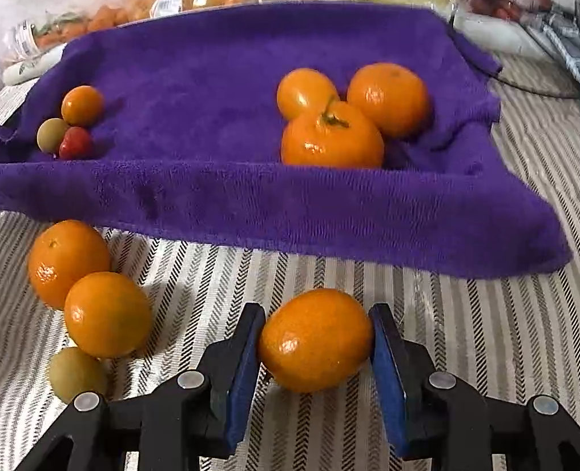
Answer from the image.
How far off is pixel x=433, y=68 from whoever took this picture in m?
0.177 metres.

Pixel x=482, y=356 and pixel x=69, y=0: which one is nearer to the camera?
Pixel x=482, y=356.

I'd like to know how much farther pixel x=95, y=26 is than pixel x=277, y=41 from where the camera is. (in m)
0.091 metres.

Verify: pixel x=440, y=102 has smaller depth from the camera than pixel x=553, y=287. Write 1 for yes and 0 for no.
0

